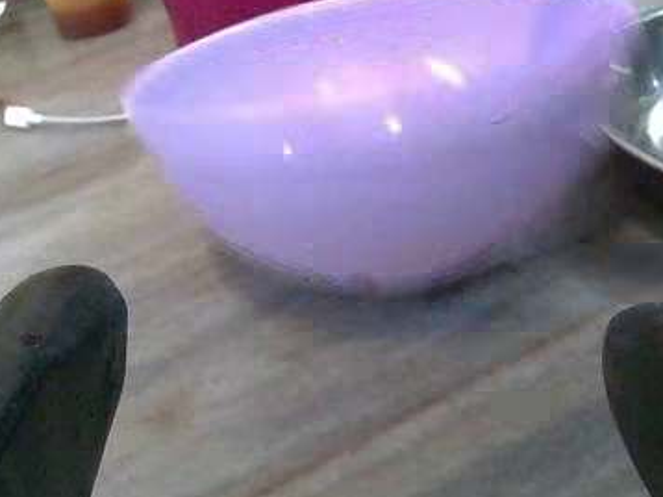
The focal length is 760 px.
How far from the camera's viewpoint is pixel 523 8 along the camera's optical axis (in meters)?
0.230

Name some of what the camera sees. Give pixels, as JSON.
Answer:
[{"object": "lilac bowl", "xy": [378, 125]}]

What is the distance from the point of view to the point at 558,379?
18.8 centimetres

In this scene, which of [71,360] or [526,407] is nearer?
[71,360]

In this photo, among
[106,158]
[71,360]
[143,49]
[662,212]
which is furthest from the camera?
[143,49]

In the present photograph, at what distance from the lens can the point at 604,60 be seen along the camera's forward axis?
0.596ft

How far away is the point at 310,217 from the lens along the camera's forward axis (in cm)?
18.3

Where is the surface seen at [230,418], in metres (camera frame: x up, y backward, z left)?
(-0.044, -0.193, 0.026)

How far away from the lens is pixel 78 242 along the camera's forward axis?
0.273m

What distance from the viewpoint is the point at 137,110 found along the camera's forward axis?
202 millimetres

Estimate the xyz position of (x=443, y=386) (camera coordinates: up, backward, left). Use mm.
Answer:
(-35, -192, -29)

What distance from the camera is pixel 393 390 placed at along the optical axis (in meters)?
0.193

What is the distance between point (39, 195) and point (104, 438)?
237 mm

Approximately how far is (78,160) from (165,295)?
0.384 feet

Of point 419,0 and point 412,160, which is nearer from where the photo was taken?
point 412,160

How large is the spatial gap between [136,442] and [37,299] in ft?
0.383

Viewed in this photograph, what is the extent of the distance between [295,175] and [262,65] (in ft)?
0.270

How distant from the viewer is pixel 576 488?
0.535 feet
